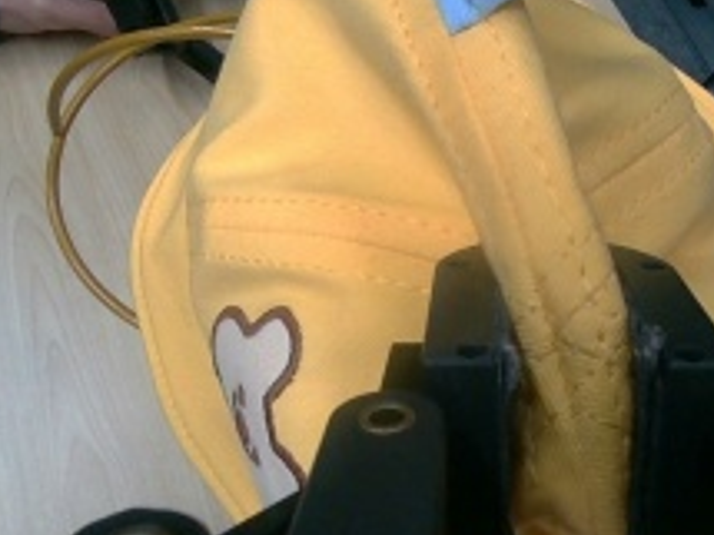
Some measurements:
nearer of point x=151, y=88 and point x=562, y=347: Point x=562, y=347.
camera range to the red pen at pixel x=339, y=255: Not visible.
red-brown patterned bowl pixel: Not in the image.
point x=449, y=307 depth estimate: 8.8 centimetres.
